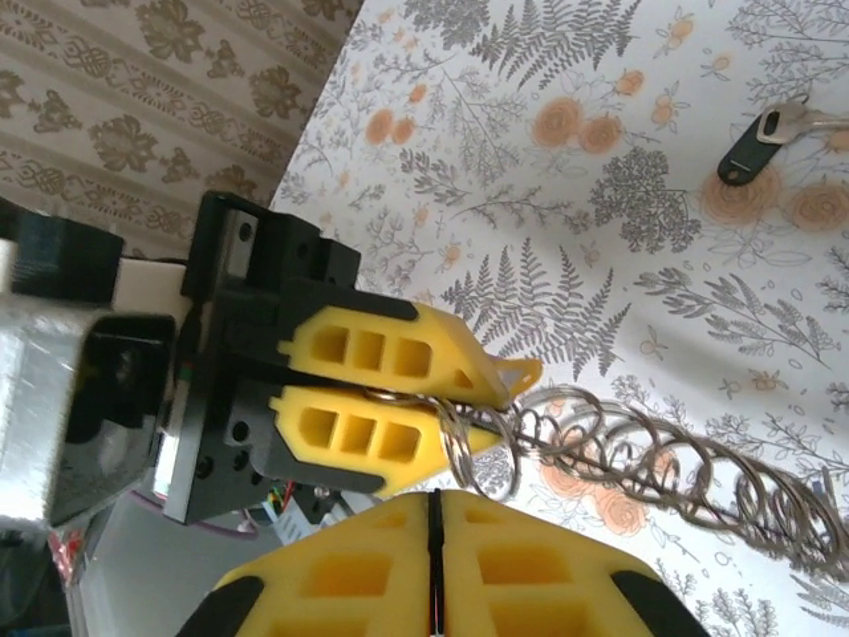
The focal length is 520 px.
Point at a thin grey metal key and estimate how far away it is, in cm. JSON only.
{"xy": [788, 120], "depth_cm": 28.7}
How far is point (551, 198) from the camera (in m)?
0.385
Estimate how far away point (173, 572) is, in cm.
62.8
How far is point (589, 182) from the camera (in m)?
0.366
